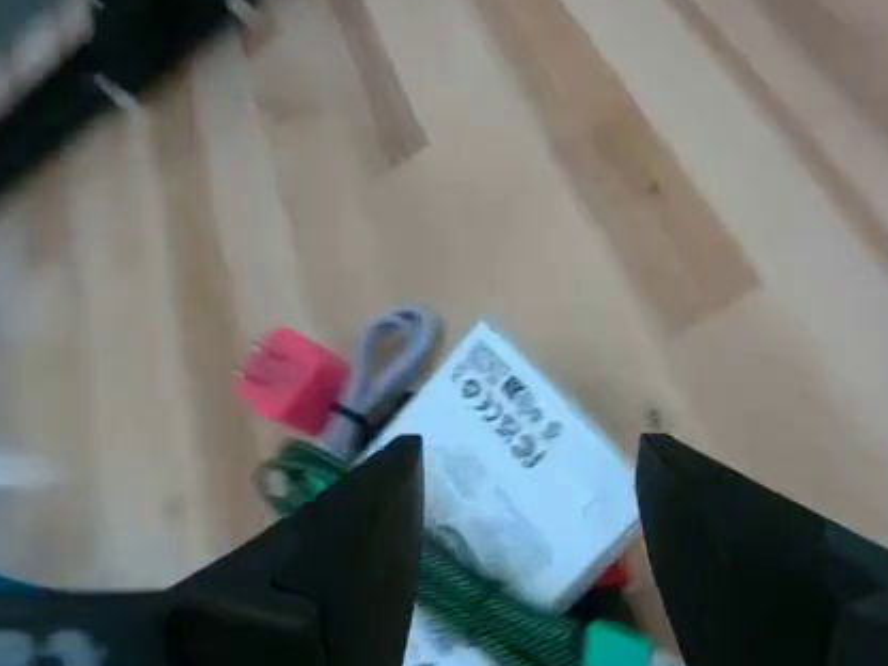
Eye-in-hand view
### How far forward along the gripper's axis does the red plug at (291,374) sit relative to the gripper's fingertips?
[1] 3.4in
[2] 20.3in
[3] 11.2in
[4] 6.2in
4

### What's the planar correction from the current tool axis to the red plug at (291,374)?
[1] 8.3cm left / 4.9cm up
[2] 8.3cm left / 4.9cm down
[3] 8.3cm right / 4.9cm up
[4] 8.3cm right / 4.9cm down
2

